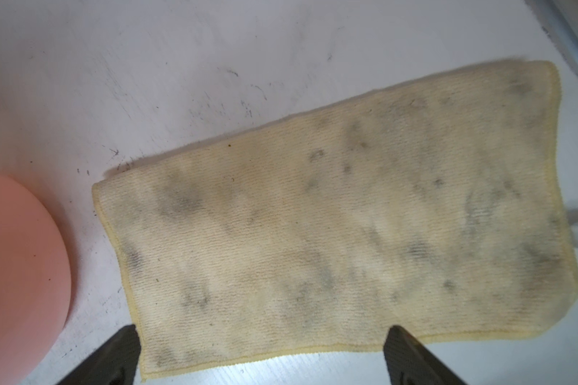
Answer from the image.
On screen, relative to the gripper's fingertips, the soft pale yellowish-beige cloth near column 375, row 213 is higher.
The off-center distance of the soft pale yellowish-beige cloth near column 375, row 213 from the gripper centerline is 0.08 m to the right.
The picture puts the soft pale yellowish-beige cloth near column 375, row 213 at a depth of 0.16 m.
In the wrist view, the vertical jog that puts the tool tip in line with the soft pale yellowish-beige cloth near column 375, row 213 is 0.01 m up.
